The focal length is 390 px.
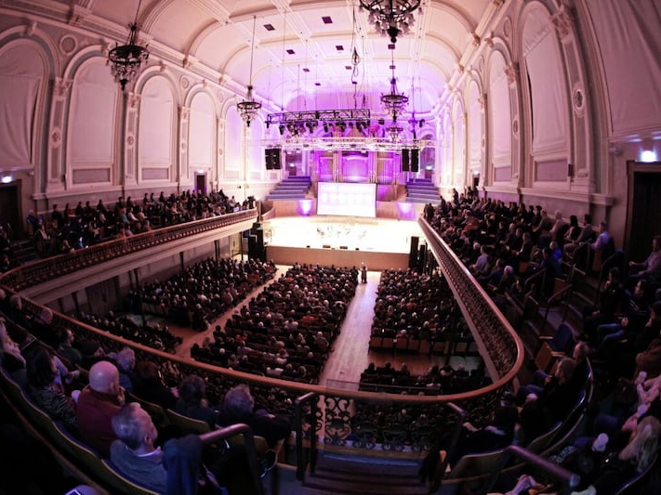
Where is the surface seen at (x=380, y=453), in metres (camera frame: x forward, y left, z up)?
(3.18, -0.40, -1.68)

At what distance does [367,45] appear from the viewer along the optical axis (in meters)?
17.6

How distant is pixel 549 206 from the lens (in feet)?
31.5

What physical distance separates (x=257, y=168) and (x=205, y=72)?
310 inches

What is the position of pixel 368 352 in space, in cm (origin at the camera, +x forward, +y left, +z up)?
(1038, -100, -278)

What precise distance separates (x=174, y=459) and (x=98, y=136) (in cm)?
1444

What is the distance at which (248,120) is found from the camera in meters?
13.8

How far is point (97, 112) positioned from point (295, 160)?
1740 centimetres

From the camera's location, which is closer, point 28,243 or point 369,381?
point 369,381

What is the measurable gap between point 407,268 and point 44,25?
16.5m

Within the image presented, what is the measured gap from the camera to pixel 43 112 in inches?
442

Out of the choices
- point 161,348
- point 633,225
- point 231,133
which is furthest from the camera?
point 231,133

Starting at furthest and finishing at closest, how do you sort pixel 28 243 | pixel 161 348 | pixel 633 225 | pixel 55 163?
pixel 55 163 > pixel 28 243 > pixel 161 348 > pixel 633 225

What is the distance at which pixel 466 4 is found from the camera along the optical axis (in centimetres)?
1219

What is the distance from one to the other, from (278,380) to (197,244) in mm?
12774

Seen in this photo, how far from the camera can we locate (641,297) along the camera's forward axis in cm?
482

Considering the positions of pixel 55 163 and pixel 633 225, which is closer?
pixel 633 225

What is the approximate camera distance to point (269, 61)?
2041 cm

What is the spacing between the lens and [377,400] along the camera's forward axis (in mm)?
2983

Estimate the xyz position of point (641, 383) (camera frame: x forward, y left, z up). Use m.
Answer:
(3.29, -2.55, -1.11)

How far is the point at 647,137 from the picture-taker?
635 cm

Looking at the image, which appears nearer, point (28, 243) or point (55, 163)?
point (28, 243)

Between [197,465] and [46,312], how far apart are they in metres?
4.57
